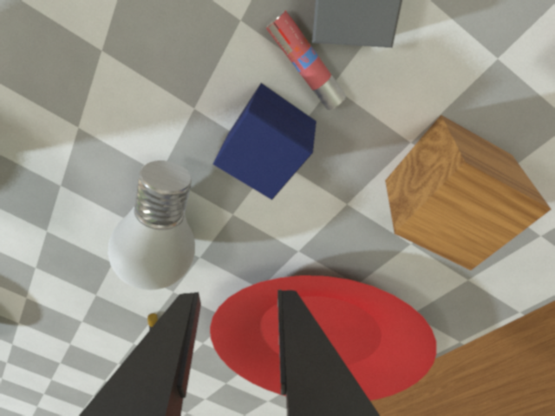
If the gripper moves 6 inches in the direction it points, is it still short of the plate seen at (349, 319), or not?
no
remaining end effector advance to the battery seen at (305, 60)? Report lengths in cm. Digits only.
8.1
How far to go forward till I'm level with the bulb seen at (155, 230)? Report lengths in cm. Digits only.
6.7
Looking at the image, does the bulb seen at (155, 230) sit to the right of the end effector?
no
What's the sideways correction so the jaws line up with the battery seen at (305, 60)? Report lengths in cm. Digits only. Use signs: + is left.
-2.6
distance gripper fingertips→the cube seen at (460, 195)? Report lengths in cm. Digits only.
9.6
